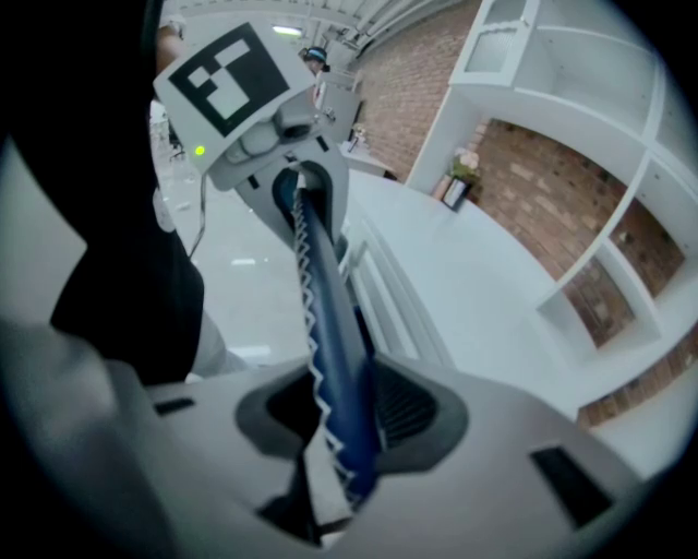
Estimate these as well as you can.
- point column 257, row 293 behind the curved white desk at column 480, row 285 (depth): 65.1 cm
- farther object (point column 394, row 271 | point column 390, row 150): point column 390, row 150
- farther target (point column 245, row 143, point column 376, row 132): point column 376, row 132
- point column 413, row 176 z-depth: 69.5 cm
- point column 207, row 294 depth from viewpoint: 80.9 cm
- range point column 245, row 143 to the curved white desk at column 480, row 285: 41.6 cm
